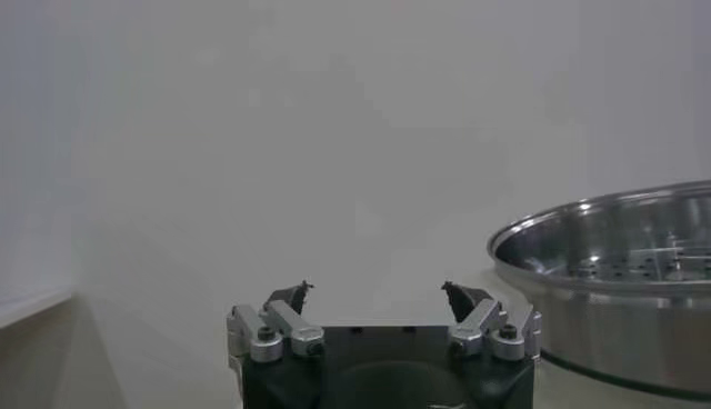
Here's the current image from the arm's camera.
| the spot at pixel column 153, row 209 observed depth | 61.9 centimetres |
| the spot at pixel column 674, row 256 observed depth | 40.5 centimetres |
| the spot at pixel column 399, row 288 distance from viewpoint | 65.1 centimetres |
